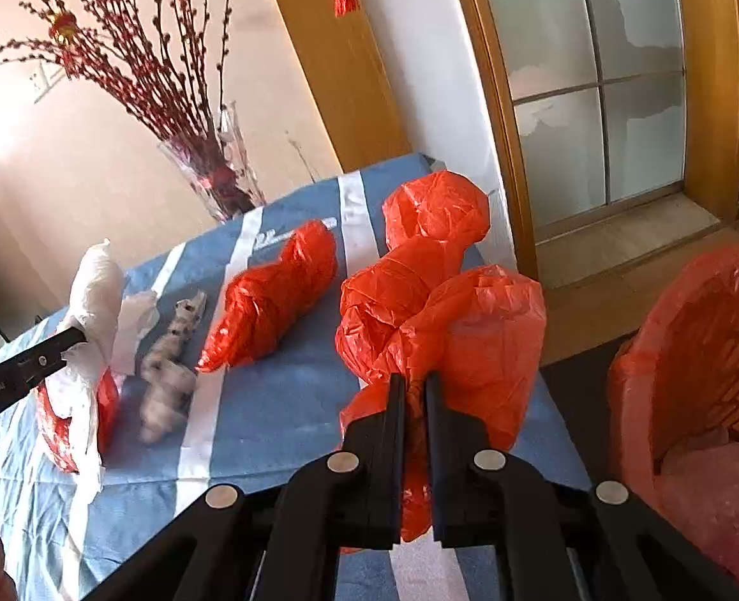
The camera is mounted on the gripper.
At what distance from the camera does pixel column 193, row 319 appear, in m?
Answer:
0.339 metres
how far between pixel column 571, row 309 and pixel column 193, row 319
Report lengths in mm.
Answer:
1113 millimetres
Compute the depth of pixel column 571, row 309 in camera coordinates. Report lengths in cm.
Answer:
112.0 centimetres
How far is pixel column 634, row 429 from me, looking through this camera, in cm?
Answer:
15.0 centimetres
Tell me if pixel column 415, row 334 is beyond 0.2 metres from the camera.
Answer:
No
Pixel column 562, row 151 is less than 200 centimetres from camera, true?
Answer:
Yes
